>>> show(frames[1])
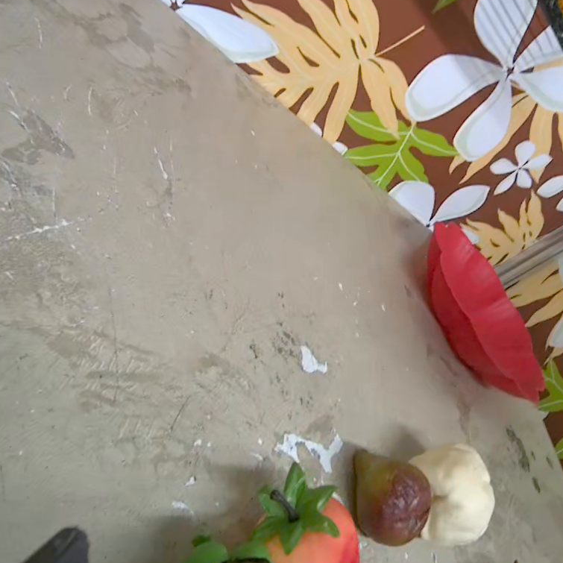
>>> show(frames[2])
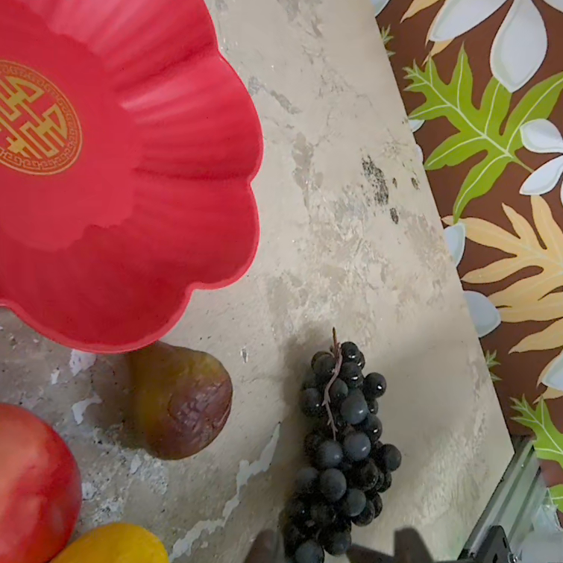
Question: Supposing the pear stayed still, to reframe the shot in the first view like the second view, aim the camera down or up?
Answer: down

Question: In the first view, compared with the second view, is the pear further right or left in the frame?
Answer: right

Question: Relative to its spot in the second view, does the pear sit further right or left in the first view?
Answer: right

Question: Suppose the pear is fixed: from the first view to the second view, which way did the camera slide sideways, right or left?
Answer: right

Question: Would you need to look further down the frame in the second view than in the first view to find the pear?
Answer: no

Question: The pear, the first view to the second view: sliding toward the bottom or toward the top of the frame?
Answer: toward the top

